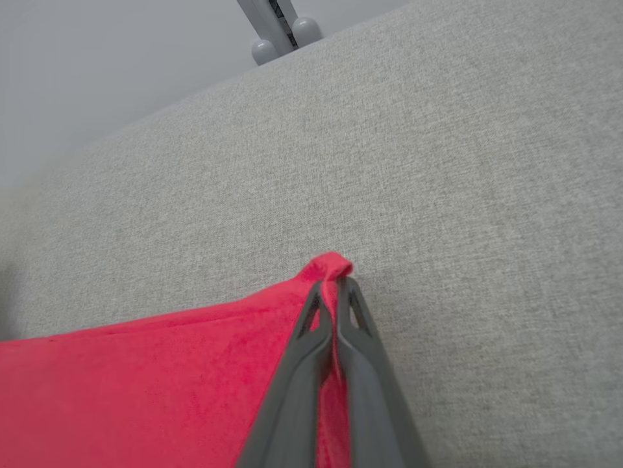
- the spot at (129, 81) depth: 57.0 centimetres.
- the spot at (143, 212) distance to camera: 23.1 centimetres.
- Euclidean distance the spot at (143, 212) to the metal bracket at (276, 30): 40.8 centimetres.
- further back: the metal bracket at (276, 30) or the spot at (408, 89): The metal bracket at (276, 30).
- estimated 3D distance, the spot at (129, 81) to the spot at (289, 213): 55.2 centimetres.
- camera range to the spot at (289, 213): 17.2 centimetres.
- more distant of the spot at (531, 434) / the spot at (202, 270): The spot at (202, 270).
